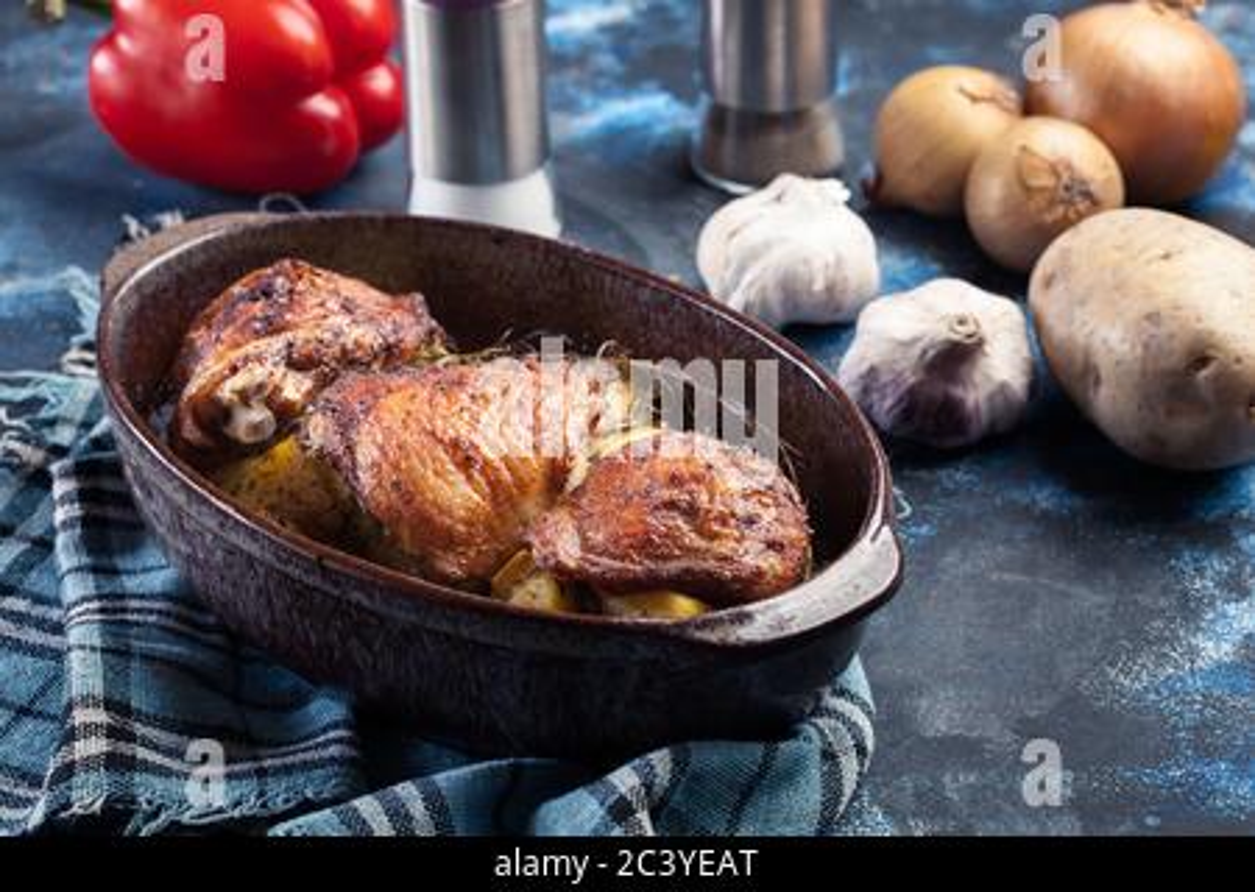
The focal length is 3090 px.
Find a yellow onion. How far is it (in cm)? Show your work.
Location: (1038, 188)
Opposite edges: (977, 235), (1100, 140)
Apparent size = √((1100 − 977)² + (235 − 140)²) = 155 px
Actual size ≈ 5.3 cm
Depth = focal length × actual size ÷ apparent size = 3090 × 5.3 ÷ 155 = 105.7 cm
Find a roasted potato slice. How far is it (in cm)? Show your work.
Location: (291, 491)
Opposite edges: (230, 464), (352, 519)
Apparent size = √((352 − 230)² + (519 − 464)²) = 134 px
Actual size ≈ 3.5 cm
Depth = focal length × actual size ÷ apparent size = 3090 × 3.5 ÷ 134 = 80.7 cm
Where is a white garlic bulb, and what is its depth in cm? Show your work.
Location: (941, 363)
Opposite edges: (840, 366), (1030, 363)
Apparent size = √((1030 − 840)² + (366 − 363)²) = 190 px
Actual size ≈ 5.9 cm
Depth = focal length × actual size ÷ apparent size = 3090 × 5.9 ÷ 190 = 96.0 cm
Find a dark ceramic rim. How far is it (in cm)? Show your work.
Location: (723, 631)
Opposite edges: (99, 341), (902, 570)
Apparent size = √((902 − 99)² + (570 − 341)²) = 835 px
Actual size ≈ 20.4 cm
Depth = focal length × actual size ÷ apparent size = 3090 × 20.4 ÷ 835 = 75.5 cm
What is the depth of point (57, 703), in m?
0.841
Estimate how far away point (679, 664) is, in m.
0.748
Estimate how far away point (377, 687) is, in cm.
79.3
